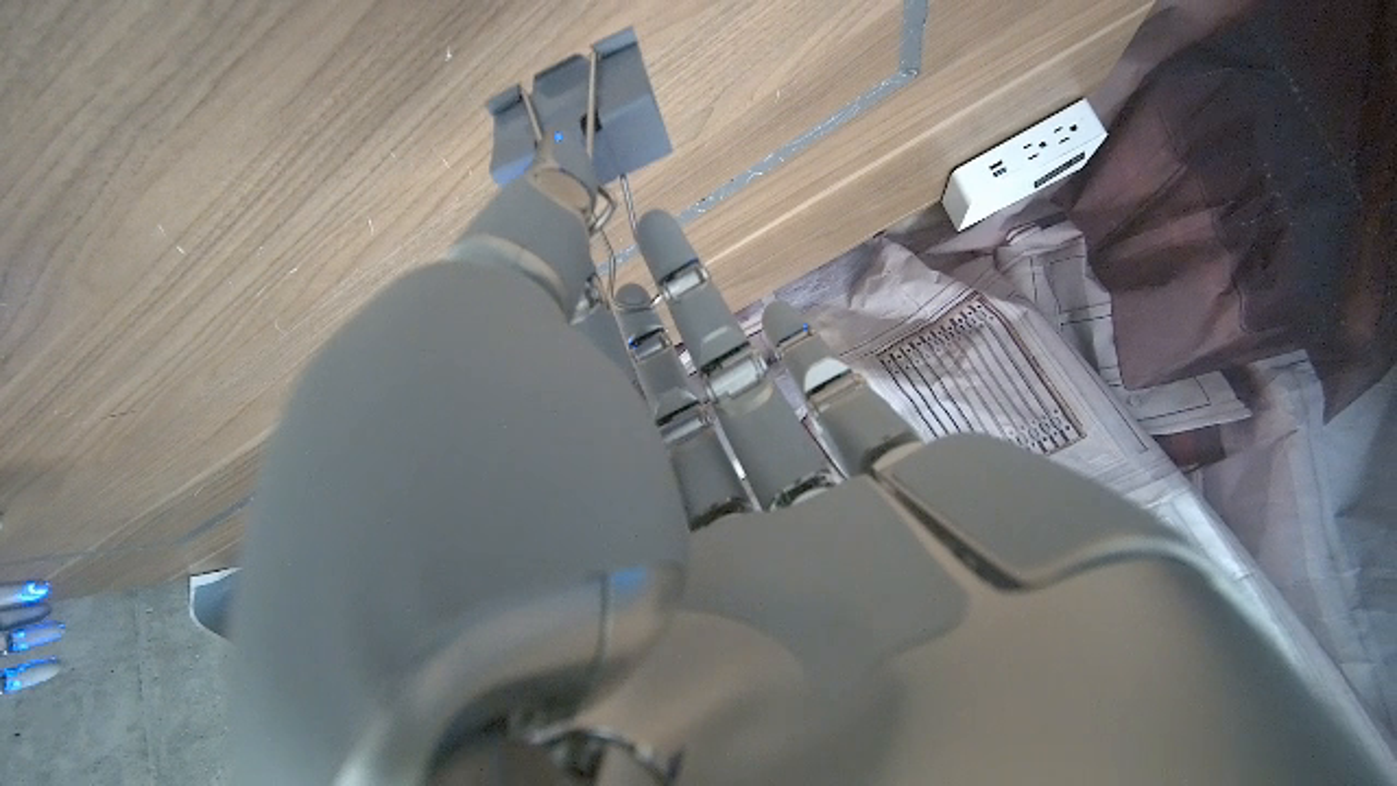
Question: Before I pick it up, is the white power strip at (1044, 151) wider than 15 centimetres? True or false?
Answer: false

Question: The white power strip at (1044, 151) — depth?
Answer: 51.9 centimetres

